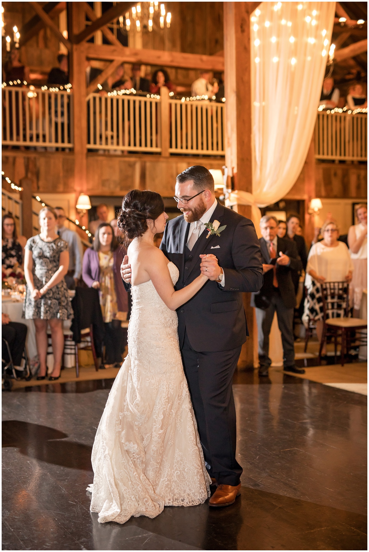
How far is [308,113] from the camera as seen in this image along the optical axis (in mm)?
5992

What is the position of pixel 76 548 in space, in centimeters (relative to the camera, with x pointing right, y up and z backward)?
(-46, -117, -235)

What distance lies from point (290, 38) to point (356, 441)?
13.6ft

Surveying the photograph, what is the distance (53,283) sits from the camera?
540 cm

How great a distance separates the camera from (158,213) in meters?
2.80

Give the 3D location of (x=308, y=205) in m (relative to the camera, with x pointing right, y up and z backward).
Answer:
(2.60, 1.49, -11.45)

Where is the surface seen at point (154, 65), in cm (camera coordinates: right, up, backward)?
(-61, 429, -1111)

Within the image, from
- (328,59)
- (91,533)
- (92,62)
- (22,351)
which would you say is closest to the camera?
(91,533)

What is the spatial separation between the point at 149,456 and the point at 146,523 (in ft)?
1.00

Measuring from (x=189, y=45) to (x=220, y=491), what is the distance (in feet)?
40.5

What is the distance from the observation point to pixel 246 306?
19.5ft

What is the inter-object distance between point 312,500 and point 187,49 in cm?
1226

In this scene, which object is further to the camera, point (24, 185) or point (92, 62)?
point (92, 62)

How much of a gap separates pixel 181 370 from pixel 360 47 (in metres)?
10.8

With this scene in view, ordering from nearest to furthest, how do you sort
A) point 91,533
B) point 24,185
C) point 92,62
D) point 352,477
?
point 91,533
point 352,477
point 24,185
point 92,62

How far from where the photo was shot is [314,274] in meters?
6.39

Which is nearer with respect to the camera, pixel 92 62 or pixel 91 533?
pixel 91 533

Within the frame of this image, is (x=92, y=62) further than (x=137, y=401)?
Yes

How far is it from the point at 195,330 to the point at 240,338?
0.77 ft

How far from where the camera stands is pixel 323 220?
11586 millimetres

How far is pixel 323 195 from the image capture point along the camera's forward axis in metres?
11.6

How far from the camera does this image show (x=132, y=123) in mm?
9914

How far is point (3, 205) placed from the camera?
29.1 ft
